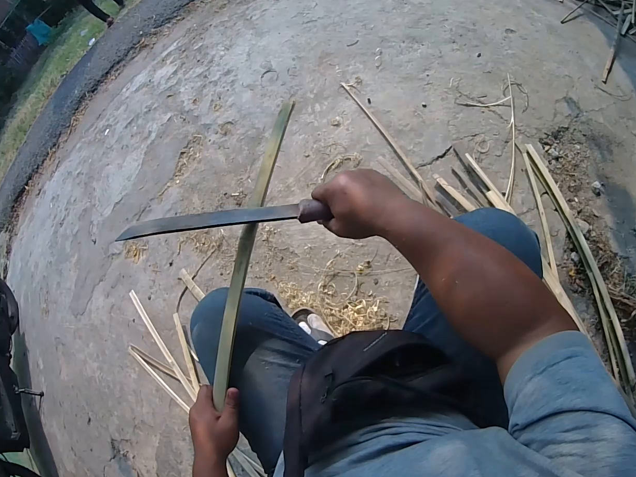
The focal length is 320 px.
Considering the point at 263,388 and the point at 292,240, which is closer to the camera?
the point at 263,388

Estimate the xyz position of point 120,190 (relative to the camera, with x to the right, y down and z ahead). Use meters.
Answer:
(-0.832, -0.209, 1.144)

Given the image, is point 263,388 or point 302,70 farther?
point 302,70

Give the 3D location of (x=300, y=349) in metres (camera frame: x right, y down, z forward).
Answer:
(-0.028, 0.167, 0.461)

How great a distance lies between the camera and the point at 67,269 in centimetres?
110.4

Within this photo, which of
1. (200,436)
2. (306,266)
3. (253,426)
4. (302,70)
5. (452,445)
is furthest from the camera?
(302,70)

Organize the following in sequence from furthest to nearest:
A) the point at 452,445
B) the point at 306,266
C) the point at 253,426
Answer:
1. the point at 306,266
2. the point at 253,426
3. the point at 452,445

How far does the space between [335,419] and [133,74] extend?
2.077 meters

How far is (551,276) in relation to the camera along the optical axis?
0.642 metres

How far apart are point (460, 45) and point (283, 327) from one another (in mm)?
1134

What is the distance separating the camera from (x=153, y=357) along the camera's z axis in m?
0.872

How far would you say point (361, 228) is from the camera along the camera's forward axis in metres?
0.378

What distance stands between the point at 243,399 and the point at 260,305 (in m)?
0.148

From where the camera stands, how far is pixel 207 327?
0.445 m

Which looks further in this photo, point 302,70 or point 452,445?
point 302,70

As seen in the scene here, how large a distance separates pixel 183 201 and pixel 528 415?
108.8 cm

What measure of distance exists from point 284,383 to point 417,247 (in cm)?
26.6

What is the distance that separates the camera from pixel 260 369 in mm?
422

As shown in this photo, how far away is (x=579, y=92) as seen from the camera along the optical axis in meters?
0.732

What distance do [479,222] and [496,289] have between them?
122 millimetres

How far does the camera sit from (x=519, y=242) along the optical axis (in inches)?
13.43

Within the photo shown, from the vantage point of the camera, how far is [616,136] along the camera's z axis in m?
0.666

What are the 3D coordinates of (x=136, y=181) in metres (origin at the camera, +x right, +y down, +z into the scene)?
(-0.745, -0.240, 1.143)
